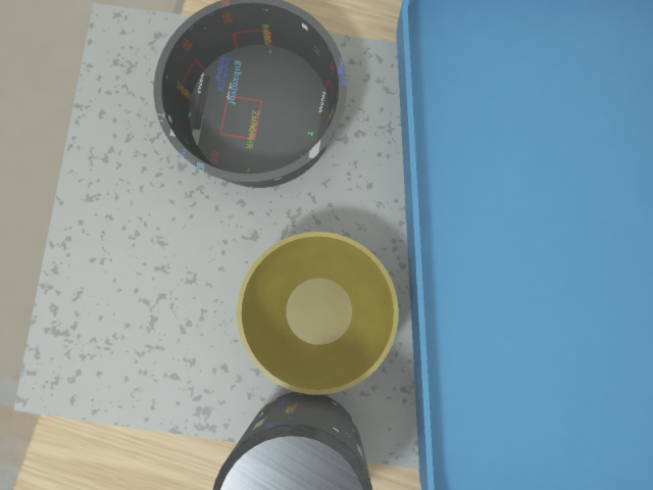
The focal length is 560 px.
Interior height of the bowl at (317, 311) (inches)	1.8
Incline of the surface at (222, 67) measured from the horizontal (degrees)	0
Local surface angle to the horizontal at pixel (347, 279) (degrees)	46
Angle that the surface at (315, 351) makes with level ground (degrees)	44
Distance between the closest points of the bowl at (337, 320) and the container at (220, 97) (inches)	1.4
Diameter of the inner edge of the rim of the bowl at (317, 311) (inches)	3.4
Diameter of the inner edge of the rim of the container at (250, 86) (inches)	4.2
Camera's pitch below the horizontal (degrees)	84
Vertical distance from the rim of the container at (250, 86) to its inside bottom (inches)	1.7
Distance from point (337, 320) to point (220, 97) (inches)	6.6
